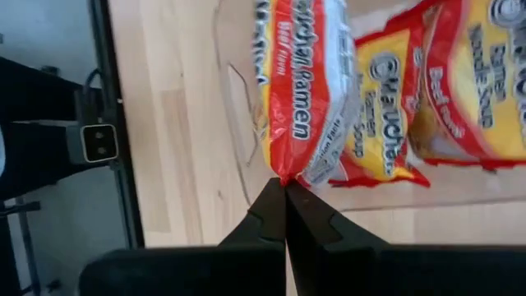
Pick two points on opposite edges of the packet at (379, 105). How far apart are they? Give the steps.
Actual size ≈ 11.9 cm
Opposite edges: (379, 32), (379, 183)
Size in pixels = 183 − 32 = 151 px
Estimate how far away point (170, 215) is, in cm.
34.5
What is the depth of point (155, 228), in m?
0.357
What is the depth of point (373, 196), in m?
0.266
